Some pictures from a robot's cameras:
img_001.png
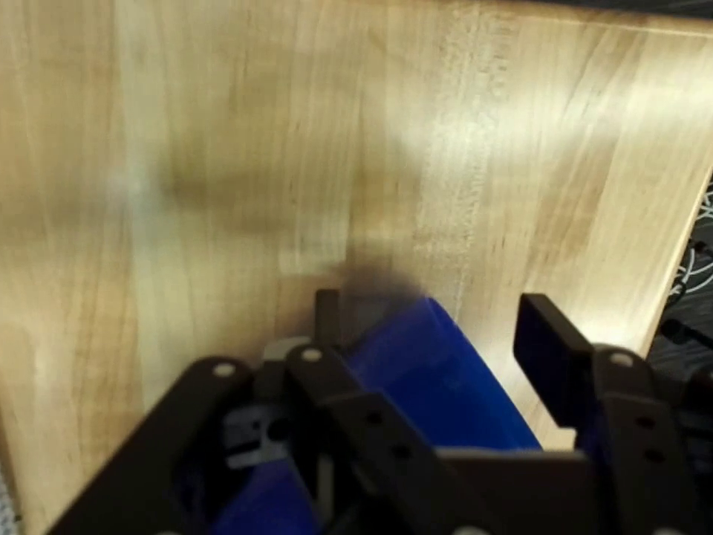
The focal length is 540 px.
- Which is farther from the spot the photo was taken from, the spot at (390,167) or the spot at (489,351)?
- the spot at (489,351)
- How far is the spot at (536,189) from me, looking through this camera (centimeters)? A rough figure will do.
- 22 cm
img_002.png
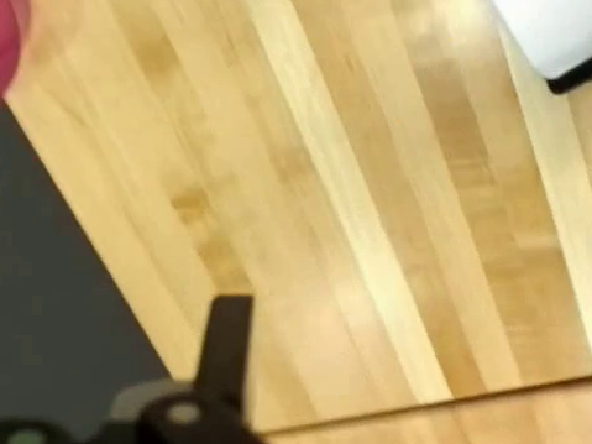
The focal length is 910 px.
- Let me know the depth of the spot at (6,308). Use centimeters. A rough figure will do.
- 198 cm
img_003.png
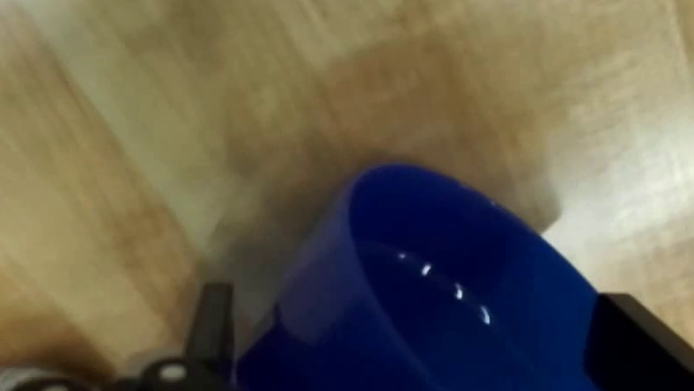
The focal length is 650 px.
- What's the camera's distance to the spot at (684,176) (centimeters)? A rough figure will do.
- 18 cm
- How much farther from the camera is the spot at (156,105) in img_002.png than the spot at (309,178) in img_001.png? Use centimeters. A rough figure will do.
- 37 cm
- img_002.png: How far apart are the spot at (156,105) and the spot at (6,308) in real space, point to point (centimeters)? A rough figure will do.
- 154 cm
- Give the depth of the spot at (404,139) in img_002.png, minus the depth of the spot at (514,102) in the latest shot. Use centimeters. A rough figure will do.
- 39 cm
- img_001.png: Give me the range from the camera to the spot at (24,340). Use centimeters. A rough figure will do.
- 20 cm
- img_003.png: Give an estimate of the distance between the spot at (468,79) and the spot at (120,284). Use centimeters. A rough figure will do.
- 12 cm
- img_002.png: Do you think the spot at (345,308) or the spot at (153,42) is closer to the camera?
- the spot at (153,42)
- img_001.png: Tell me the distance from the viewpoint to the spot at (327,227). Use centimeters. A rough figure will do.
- 21 cm
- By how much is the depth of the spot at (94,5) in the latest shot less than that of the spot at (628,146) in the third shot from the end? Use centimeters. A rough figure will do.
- 7 cm
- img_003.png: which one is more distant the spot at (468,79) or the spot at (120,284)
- the spot at (120,284)
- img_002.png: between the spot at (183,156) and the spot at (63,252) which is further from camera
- the spot at (63,252)
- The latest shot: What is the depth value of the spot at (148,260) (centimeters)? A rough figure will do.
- 19 cm
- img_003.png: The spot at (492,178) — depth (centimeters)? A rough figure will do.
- 18 cm
